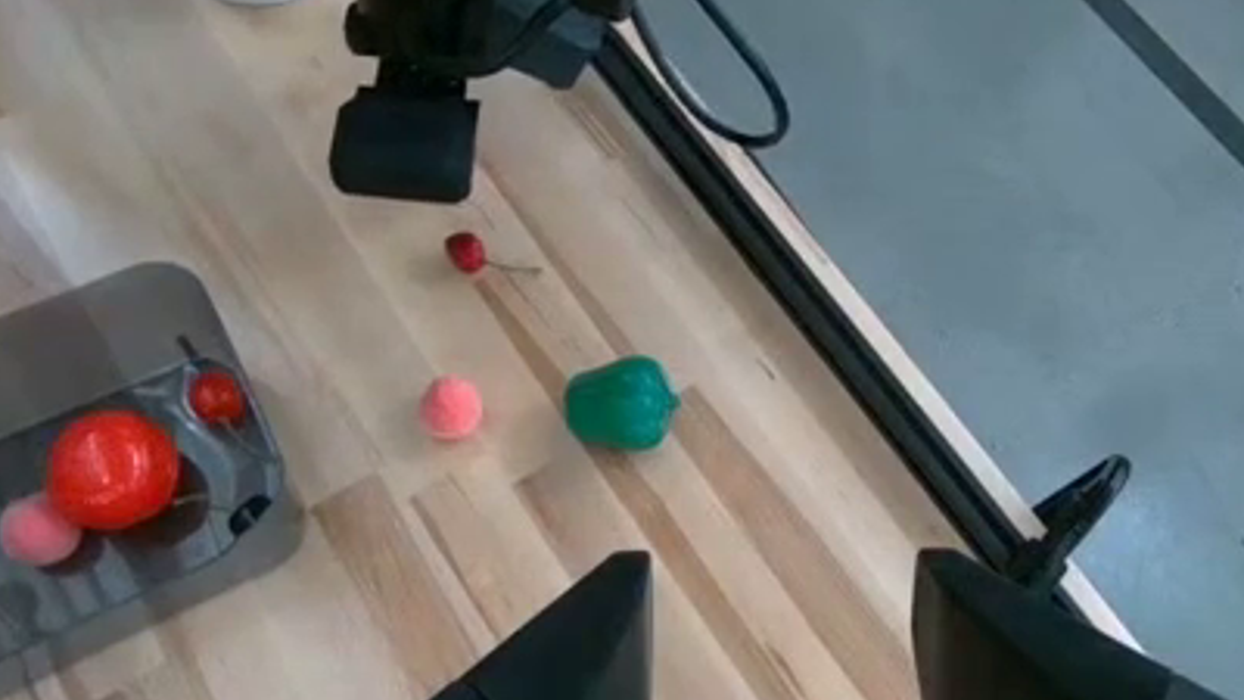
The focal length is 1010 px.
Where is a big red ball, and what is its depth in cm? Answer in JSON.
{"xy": [110, 465], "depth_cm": 45.9}
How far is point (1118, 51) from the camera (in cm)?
188.6
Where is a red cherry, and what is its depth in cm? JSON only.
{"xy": [216, 387], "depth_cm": 50.2}
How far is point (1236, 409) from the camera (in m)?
1.615
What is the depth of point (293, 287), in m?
0.553
